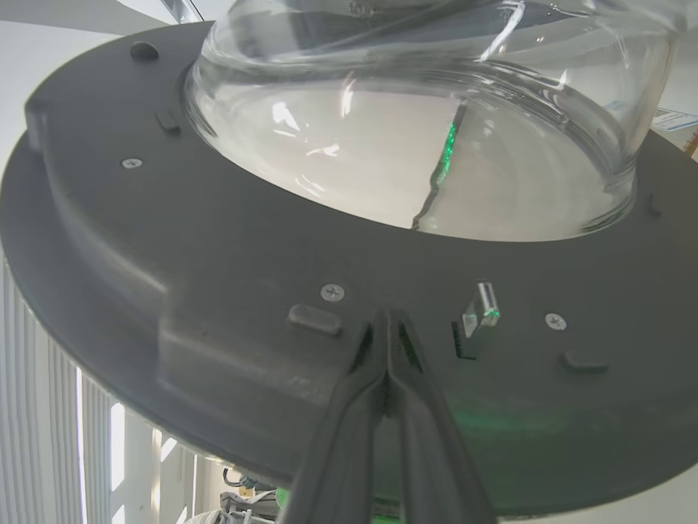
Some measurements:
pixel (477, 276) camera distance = 0.12 m.
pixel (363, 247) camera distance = 0.12 m.
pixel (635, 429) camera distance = 0.10 m.
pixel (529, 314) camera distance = 0.12 m.
